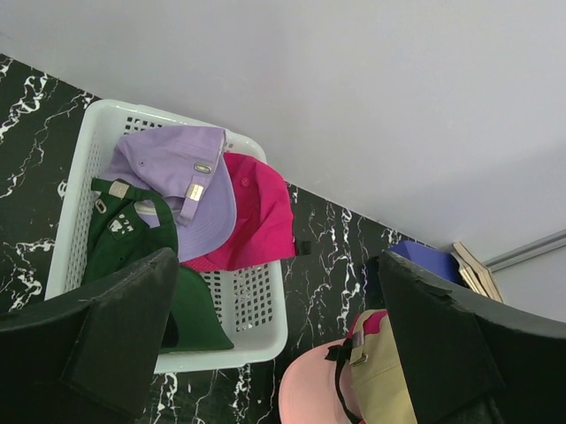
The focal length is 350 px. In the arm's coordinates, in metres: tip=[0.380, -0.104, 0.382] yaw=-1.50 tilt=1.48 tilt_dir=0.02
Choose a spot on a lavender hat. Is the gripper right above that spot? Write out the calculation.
Lavender hat: at (173, 161)
Where the gripper would land: (128, 379)
Error right in the image ≈ -0.026 m, after correcting for the viewing angle (in raw pixels, the point is right of the landing spot)
Error up in the image ≈ 0.249 m
Image right, in the arm's axes = (cos(yaw), sin(yaw)) = (cos(-1.50), sin(-1.50)) = (0.071, -0.997)
Image up, in the arm's axes = (-sin(yaw), cos(yaw)) = (0.997, 0.071)
Move = error right * image right + error up * image up = -0.026 * (0.071, -0.997) + 0.249 * (0.997, 0.071) = (0.246, 0.044) m
Goal = tip + move = (0.380, -0.104) + (0.246, 0.044) = (0.626, -0.060) m
Length of the move = sqrt(0.246^2 + 0.044^2) = 0.250 m
Lined up (within 0.02 m)? 0.250 >= 0.02, so no
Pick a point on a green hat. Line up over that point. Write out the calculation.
Green hat: at (120, 238)
Where the gripper would land: (128, 379)
Error right in the image ≈ -0.058 m
Error up in the image ≈ 0.140 m
Image right, in the arm's axes = (cos(yaw), sin(yaw)) = (cos(-1.50), sin(-1.50)) = (0.071, -0.997)
Image up, in the arm's axes = (-sin(yaw), cos(yaw)) = (0.997, 0.071)
Move = error right * image right + error up * image up = -0.058 * (0.071, -0.997) + 0.140 * (0.997, 0.071) = (0.135, 0.068) m
Goal = tip + move = (0.380, -0.104) + (0.135, 0.068) = (0.515, -0.036) m
Length of the move = sqrt(0.135^2 + 0.068^2) = 0.151 m
Lined up to begin with (within 0.02 m)? 0.151 >= 0.02, so no
